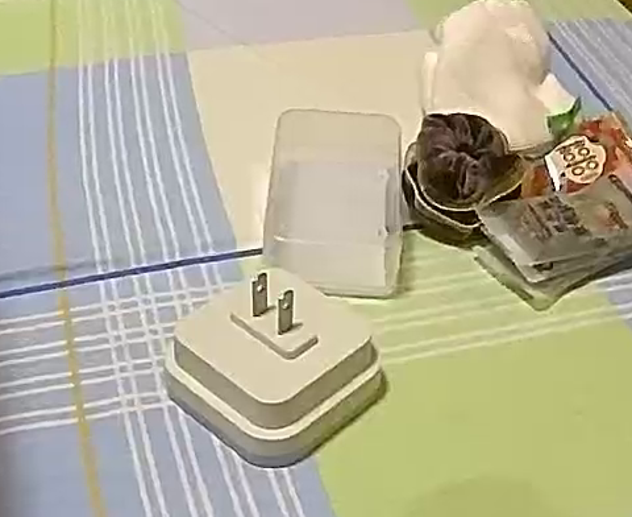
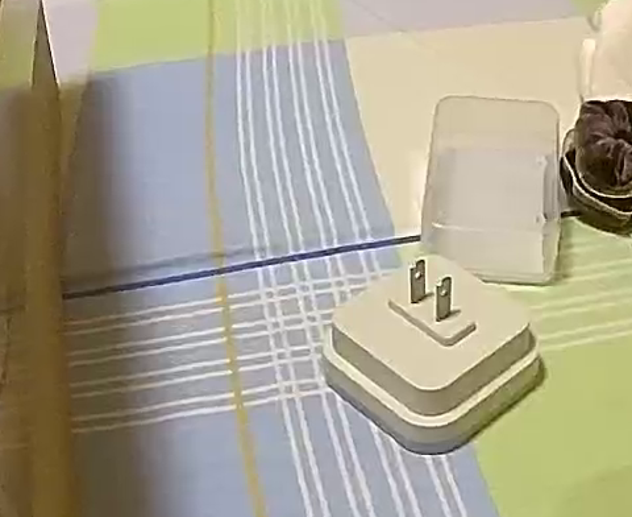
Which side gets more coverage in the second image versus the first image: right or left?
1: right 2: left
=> 2
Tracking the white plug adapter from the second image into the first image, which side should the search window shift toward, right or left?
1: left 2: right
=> 1
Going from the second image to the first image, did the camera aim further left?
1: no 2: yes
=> 1
